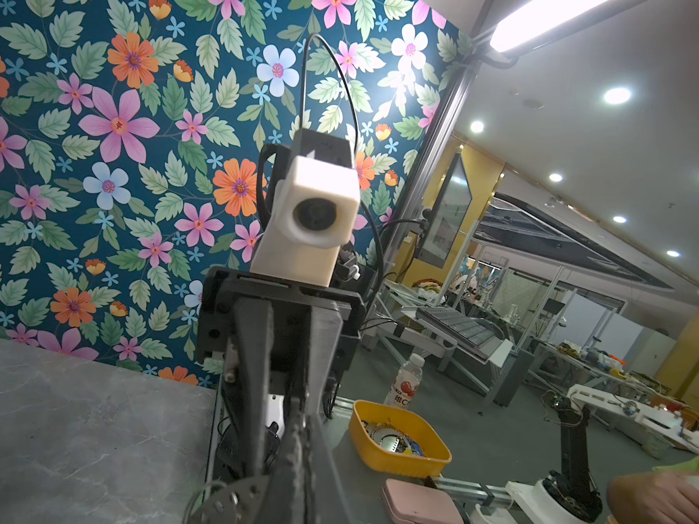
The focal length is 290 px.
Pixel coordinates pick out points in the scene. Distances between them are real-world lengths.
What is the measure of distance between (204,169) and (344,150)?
57.5 centimetres

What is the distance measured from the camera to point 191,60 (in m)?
0.543

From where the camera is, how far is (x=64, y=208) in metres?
0.526

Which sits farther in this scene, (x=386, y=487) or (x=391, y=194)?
(x=391, y=194)

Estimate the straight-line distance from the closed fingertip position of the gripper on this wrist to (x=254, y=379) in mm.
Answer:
50

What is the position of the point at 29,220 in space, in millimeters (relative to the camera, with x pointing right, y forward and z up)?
(-652, 509, 81)

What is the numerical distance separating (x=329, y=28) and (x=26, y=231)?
0.739 meters

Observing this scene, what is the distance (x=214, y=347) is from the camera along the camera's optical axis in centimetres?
18.1

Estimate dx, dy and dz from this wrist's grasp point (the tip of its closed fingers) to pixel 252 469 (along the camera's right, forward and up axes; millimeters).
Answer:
(-24, 20, -26)

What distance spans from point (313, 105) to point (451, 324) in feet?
1.718

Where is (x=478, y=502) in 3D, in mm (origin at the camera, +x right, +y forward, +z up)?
(299, 744, -534)

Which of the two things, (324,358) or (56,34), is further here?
(56,34)

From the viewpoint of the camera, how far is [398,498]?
1.959 feet

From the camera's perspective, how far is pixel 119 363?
63.0 centimetres

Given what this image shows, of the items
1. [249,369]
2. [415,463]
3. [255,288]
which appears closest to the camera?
[249,369]

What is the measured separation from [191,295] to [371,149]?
1.764ft

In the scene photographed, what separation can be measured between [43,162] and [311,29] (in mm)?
593

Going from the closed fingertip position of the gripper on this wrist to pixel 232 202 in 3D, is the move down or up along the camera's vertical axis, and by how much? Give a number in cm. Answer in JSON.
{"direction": "up", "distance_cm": 17.8}

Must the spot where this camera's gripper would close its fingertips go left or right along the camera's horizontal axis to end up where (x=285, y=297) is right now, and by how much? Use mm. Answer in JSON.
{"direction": "left", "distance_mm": 25}

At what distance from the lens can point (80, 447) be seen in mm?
397

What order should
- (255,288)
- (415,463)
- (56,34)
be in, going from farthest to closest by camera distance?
1. (415,463)
2. (56,34)
3. (255,288)

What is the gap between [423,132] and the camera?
73.7cm

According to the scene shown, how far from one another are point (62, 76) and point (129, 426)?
0.620 metres

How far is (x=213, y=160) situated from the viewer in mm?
600

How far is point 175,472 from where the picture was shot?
443mm

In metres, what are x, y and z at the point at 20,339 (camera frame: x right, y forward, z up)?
(-0.726, 0.544, -0.160)

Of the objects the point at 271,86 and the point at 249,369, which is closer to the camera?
the point at 249,369
